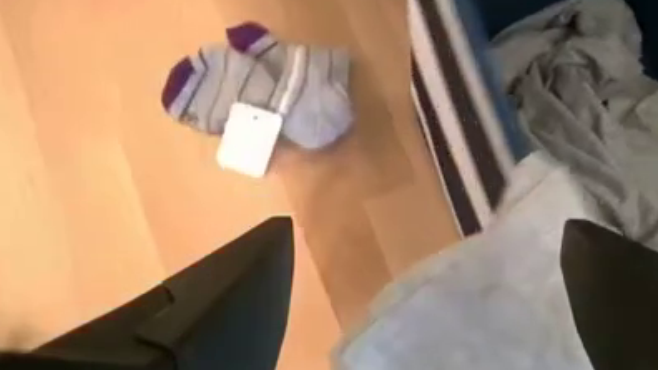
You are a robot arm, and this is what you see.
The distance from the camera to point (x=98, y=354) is 5.9 cm.
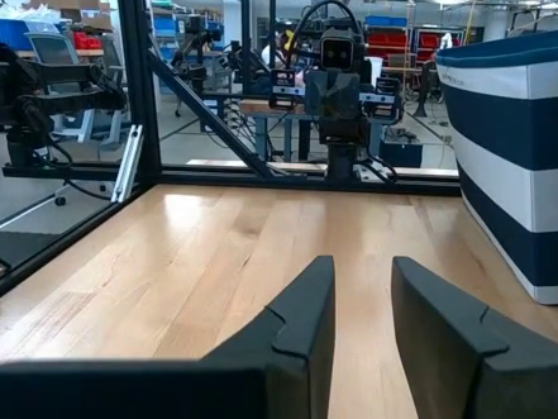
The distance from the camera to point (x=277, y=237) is 58.5 cm.
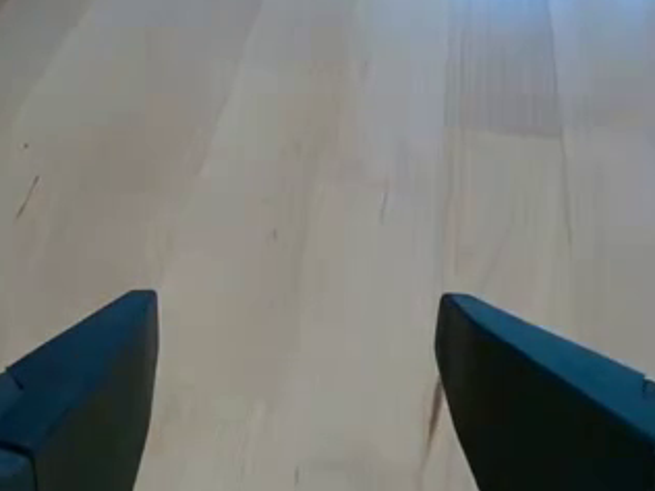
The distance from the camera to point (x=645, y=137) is 29.7 cm.
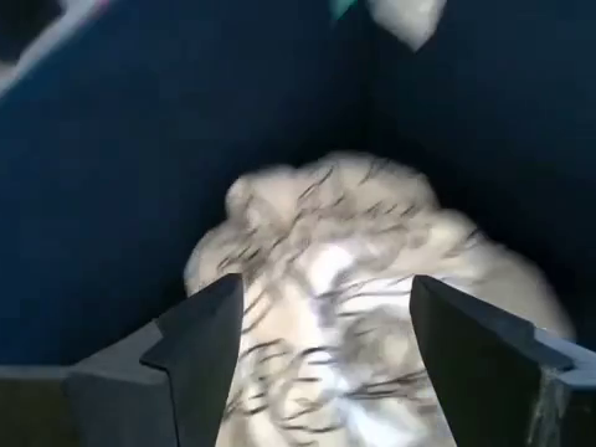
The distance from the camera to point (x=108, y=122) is 18.4 cm.
